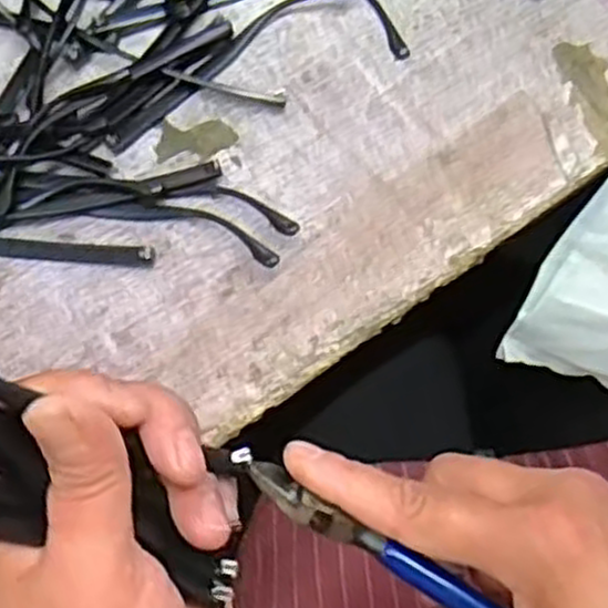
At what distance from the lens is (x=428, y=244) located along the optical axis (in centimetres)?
38.8

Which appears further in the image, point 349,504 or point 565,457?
point 565,457

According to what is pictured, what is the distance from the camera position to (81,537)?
8.54 inches

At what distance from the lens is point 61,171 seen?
387 millimetres

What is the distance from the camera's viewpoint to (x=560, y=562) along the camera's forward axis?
237 mm

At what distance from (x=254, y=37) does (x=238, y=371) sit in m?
0.162

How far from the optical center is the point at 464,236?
0.390 m

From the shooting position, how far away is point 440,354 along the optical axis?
48.5 centimetres

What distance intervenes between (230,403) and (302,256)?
0.238 feet

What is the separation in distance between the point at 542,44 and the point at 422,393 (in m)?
0.193

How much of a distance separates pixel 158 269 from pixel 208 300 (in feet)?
0.086

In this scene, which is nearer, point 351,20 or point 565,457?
point 351,20

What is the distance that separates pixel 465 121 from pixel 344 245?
3.36 inches

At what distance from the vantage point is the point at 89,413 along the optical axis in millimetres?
217

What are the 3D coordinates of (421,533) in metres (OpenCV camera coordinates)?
(0.034, 0.066, 0.250)

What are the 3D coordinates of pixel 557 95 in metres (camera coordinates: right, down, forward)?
(0.121, -0.100, 0.410)

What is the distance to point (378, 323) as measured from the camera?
14.85 inches

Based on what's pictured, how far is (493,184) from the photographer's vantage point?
397 mm

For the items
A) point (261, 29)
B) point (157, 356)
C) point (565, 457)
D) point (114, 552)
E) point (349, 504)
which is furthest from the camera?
point (565, 457)

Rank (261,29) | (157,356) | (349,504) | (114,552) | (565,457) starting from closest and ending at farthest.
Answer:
(114,552), (349,504), (157,356), (261,29), (565,457)

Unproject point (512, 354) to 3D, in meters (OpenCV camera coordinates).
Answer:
(0.110, 0.027, 0.458)

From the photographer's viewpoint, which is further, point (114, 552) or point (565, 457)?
point (565, 457)

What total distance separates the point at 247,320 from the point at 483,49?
0.579 ft
